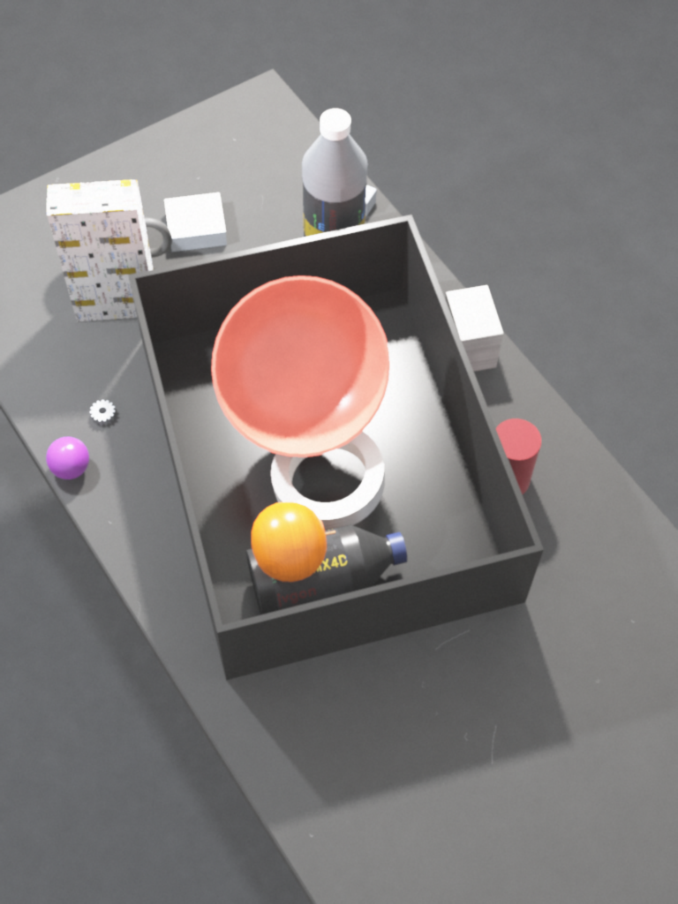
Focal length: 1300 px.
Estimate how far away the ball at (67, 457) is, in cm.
126.9
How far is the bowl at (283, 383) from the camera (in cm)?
123.5
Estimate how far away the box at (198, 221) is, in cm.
146.2
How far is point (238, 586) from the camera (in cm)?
127.1
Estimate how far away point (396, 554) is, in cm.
124.1
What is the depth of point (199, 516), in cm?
130.8
